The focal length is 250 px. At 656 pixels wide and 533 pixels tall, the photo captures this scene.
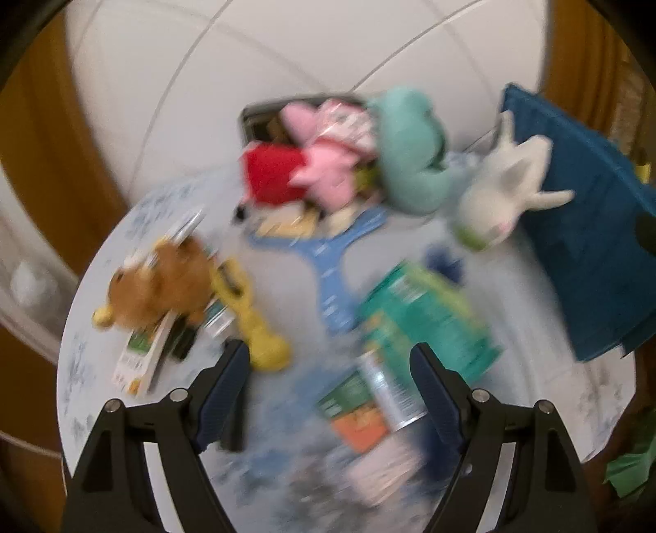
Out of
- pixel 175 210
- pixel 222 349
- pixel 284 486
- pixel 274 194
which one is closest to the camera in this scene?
pixel 284 486

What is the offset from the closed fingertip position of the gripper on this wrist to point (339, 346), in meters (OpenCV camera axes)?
(0.016, 0.056, 0.192)

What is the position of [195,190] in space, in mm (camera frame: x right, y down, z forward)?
(-349, -231, 575)

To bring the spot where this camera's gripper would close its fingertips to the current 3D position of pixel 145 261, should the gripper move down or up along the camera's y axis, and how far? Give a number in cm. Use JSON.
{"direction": "up", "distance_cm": 5.4}

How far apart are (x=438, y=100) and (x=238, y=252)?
674 millimetres

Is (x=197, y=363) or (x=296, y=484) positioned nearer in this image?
(x=296, y=484)

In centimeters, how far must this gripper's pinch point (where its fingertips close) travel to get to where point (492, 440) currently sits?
9.5

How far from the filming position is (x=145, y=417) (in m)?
0.059

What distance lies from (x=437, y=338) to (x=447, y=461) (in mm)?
145

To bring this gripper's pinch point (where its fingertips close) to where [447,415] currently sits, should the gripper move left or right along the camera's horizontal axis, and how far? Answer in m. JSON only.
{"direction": "right", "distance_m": 0.042}

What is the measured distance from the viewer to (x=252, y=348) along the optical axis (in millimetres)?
290

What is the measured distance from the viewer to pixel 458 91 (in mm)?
509

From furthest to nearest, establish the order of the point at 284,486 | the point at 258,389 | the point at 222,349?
1. the point at 222,349
2. the point at 258,389
3. the point at 284,486

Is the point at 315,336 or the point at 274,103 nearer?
the point at 315,336

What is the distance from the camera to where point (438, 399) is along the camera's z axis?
8.0cm

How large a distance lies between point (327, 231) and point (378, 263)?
0.104 metres

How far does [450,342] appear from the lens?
8.41 inches

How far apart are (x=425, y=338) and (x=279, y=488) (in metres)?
0.242

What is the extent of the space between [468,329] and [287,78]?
64.4 centimetres

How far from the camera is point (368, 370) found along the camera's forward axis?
264 millimetres

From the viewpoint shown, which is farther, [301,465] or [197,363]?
[197,363]

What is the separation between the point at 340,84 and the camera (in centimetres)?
50.2

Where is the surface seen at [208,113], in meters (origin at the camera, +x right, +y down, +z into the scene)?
(-0.313, -0.430, 0.503)

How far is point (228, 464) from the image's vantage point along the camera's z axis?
23.0 cm

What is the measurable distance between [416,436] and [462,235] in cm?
33.5

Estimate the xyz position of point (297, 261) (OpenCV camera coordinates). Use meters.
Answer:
(-0.049, -0.026, 0.410)

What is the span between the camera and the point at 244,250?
431mm
